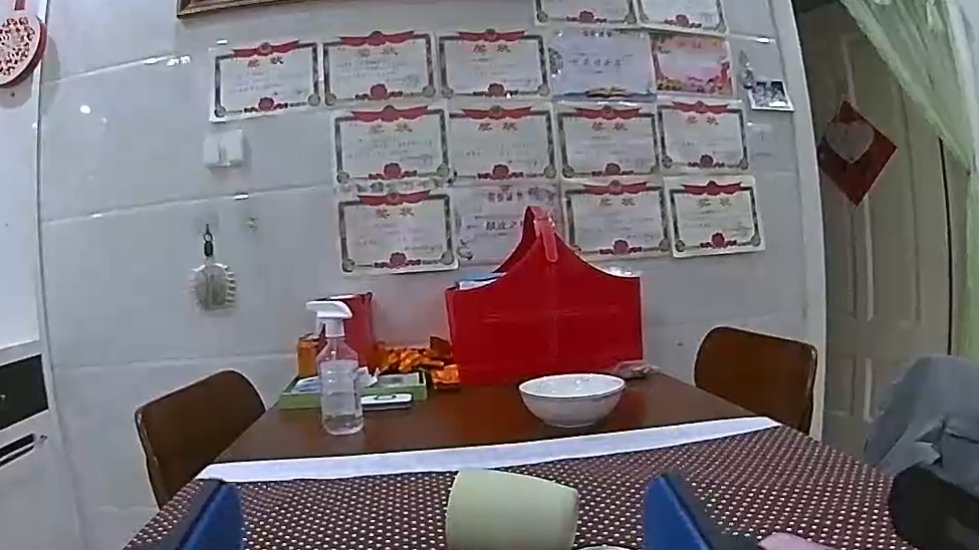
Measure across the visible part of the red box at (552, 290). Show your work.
True span: about 40.9 cm
Edge pixels: (446, 304), (637, 279)
Span in pixels = sqrt((637 - 446)^2 + (304 - 279)^2) = 193 px
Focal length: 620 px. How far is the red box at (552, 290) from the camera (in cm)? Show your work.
Distance from the camera = focal length * true span / span in pixels = 620 * 40.9 / 193 = 131.4 cm
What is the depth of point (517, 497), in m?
0.498
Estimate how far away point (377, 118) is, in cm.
141.1
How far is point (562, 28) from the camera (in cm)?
140.8
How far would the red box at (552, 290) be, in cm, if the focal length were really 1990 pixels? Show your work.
Distance from the camera = focal length * true span / span in pixels = 1990 * 40.9 / 193 = 421.7 cm
